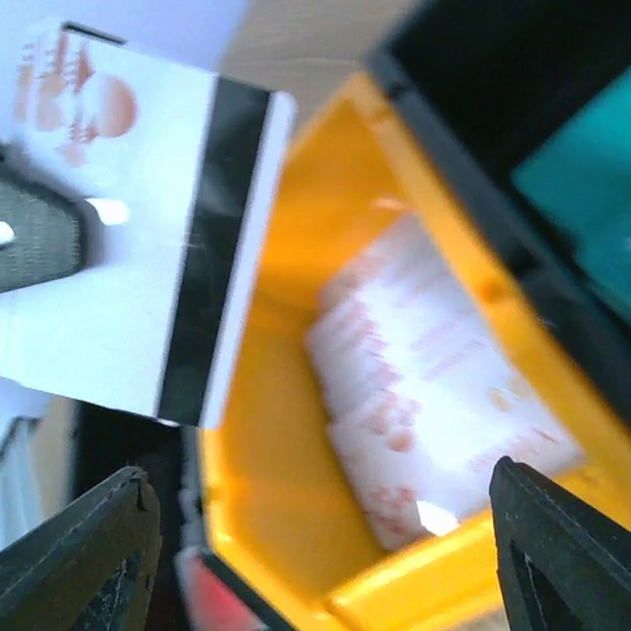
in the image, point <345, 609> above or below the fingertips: below
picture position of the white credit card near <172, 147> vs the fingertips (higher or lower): higher
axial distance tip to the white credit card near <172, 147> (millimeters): 45
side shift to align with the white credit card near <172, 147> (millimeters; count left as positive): 33
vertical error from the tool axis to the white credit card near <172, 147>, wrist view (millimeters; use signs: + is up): 56
